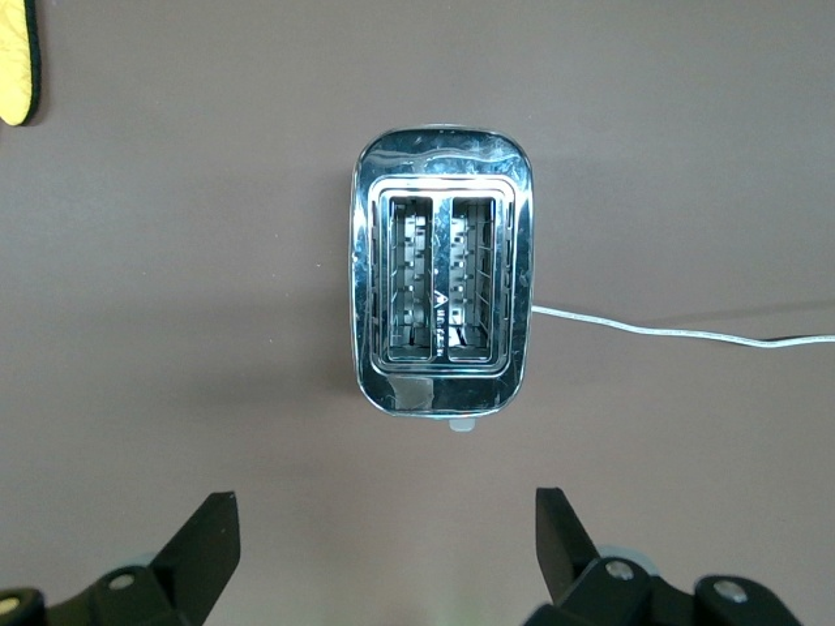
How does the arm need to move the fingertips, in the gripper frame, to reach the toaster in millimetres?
33 right, 69 up, 271 forward
